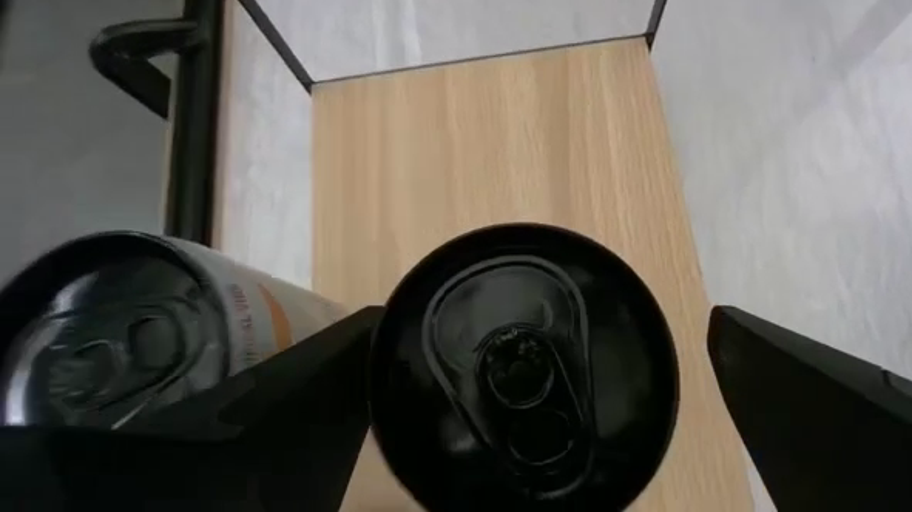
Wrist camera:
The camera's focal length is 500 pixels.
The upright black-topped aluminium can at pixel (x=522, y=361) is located 1in from the end effector's fingertips.
